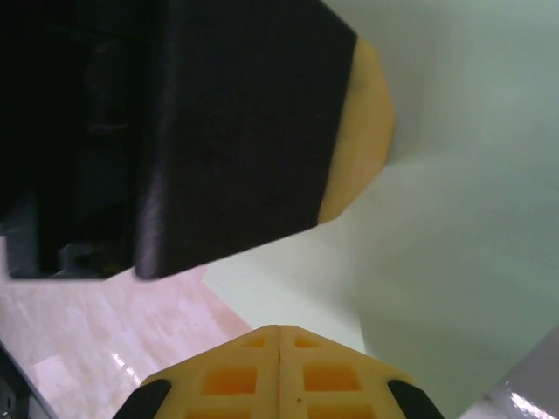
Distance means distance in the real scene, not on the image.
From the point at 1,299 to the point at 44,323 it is 3.1 inches.
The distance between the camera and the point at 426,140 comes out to 3.6 inches.
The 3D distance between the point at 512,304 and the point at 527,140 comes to 1.6 inches.
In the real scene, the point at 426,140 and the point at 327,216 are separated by 1.6 inches, point to point.
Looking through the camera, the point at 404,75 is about 3.6 inches away.
